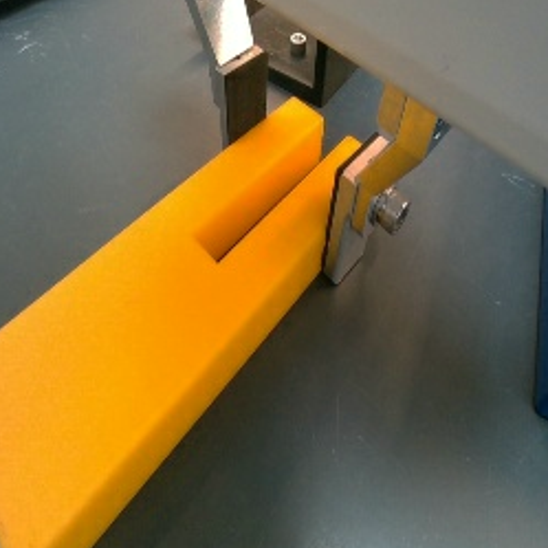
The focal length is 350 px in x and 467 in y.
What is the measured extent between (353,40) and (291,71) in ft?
0.475

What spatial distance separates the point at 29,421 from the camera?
0.083 m

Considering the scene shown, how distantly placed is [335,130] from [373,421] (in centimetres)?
11.9

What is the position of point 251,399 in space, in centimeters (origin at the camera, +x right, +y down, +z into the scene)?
(-0.7, 3.1, 11.4)

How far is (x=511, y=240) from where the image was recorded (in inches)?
5.93

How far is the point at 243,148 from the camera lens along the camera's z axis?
0.449 feet

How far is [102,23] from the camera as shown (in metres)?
0.241

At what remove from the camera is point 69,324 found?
9.5cm

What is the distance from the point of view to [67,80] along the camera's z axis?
20.4cm

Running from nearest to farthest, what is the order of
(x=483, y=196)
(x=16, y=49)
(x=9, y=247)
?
(x=9, y=247) → (x=483, y=196) → (x=16, y=49)

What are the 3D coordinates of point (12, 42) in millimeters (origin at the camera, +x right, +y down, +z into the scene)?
(-174, -116, 224)

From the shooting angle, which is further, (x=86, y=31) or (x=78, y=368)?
(x=86, y=31)

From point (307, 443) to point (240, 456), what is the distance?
2.1cm

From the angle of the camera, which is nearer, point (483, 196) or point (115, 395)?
point (115, 395)

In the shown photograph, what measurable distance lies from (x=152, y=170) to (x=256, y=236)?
78 millimetres

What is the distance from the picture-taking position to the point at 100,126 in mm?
183

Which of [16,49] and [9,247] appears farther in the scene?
[16,49]

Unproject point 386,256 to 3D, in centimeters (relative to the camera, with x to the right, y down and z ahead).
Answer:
(4.7, -0.5, 14.4)

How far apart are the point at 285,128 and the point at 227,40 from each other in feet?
0.112

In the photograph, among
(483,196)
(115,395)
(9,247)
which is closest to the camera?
(115,395)

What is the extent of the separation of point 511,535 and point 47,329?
0.137 meters

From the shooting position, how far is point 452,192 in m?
0.165

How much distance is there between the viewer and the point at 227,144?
0.472ft
